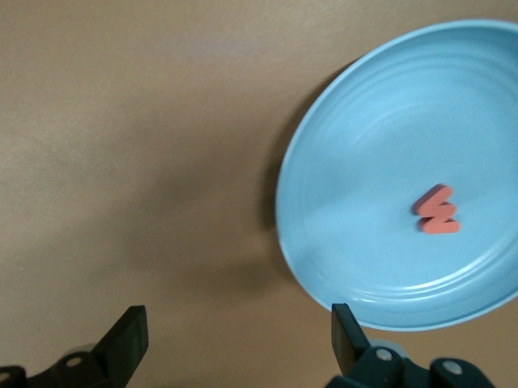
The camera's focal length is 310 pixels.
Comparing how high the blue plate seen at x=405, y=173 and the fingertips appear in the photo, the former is higher.
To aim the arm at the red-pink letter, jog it 5.0 inches to the right and 1.8 inches up.
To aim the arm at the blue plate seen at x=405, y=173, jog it 4.1 inches to the right and 2.7 inches up.
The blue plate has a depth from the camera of 8.0 inches.
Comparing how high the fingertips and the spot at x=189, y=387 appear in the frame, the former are higher.
